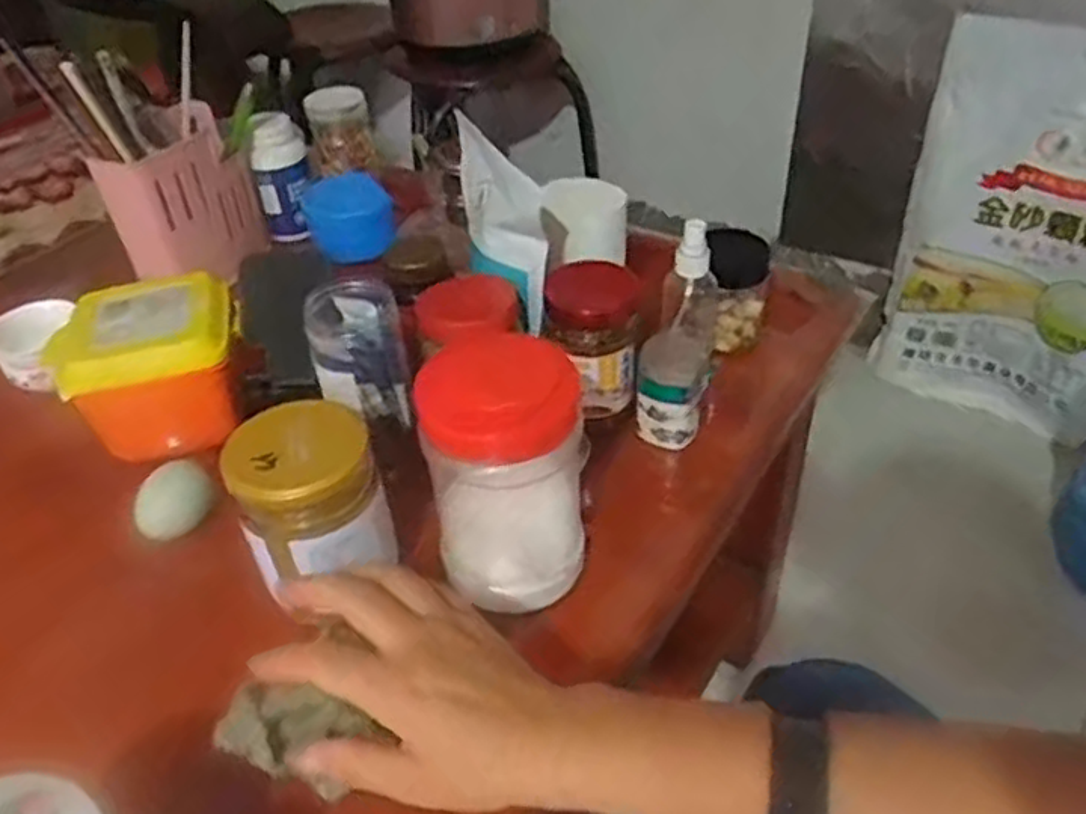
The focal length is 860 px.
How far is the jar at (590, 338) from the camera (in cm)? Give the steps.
Opposite edges: (593, 260), (588, 418)
True span ≈ 11.3 cm
Span in the image = √((593 − 588)² + (418 − 260)²) = 158 px
Distance from the camera = focal length × true span ÷ span in the image = 860 × 11.3 ÷ 158 = 61.5 cm
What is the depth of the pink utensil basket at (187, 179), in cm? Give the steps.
Opposite edges: (160, 115), (234, 280)
True span ≈ 16.0 cm
Span in the image = √((234 − 160)² + (280 − 115)²) = 181 px
Distance from the camera = focal length × true span ÷ span in the image = 860 × 16.0 ÷ 181 = 76.0 cm
